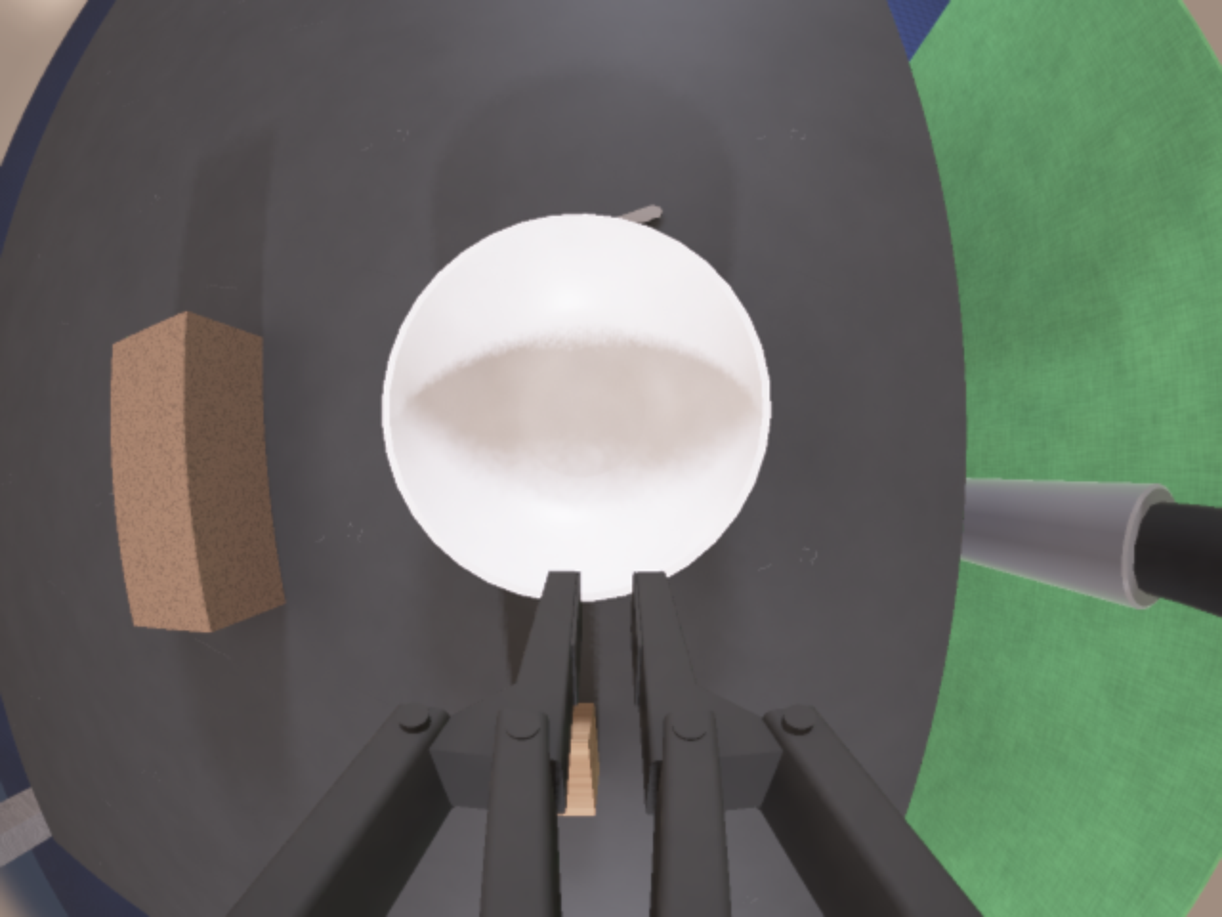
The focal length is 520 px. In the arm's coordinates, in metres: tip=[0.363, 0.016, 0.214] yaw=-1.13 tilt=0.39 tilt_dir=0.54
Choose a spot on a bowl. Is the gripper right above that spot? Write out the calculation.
Bowl: at (575, 405)
Spot straight below the gripper: (618, 528)
Offset right in the picture: about -0.020 m
Offset up in the picture: about 0.056 m
Picture right, in the arm's axes = (cos(yaw), sin(yaw)) = (cos(-1.13), sin(-1.13)) = (0.427, -0.904)
Picture up, in the arm's axes = (-sin(yaw), cos(yaw)) = (0.904, 0.427)
Move = offset right * picture right + offset up * picture up = -0.020 * (0.427, -0.904) + 0.056 * (0.904, 0.427) = (0.042, 0.042) m
Target = tip + move = (0.363, 0.016) + (0.042, 0.042) = (0.405, 0.058) m
Length of the move = sqrt(0.042^2 + 0.042^2) = 0.059 m
Lined up (within 0.02 m)? 0.059 >= 0.02, so no
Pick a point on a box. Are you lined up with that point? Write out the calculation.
Box: at (191, 476)
Spot straight below the gripper: (618, 528)
Offset right in the picture: about -0.200 m
Offset up in the picture: about 0.020 m
Picture right, in the arm's axes = (cos(yaw), sin(yaw)) = (cos(-1.13), sin(-1.13)) = (0.427, -0.904)
Picture up, in the arm's axes = (-sin(yaw), cos(yaw)) = (0.904, 0.427)
Move = offset right * picture right + offset up * picture up = -0.200 * (0.427, -0.904) + 0.020 * (0.904, 0.427) = (-0.067, 0.189) m
Target = tip + move = (0.363, 0.016) + (-0.067, 0.189) = (0.296, 0.205) m
Length of the move = sqrt((-0.067)^2 + 0.189^2) = 0.201 m
Lined up (within 0.02 m)? 0.201 >= 0.02, so no
